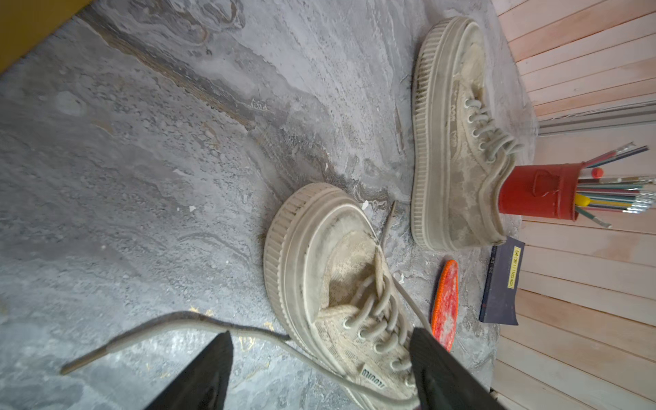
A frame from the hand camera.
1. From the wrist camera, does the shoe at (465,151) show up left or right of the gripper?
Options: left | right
right
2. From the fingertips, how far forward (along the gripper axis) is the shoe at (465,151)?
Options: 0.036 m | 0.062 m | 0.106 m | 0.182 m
0.182 m
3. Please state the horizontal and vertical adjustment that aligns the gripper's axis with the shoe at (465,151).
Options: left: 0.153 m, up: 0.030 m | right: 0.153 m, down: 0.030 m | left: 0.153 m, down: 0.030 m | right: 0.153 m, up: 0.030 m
right: 0.153 m, up: 0.030 m
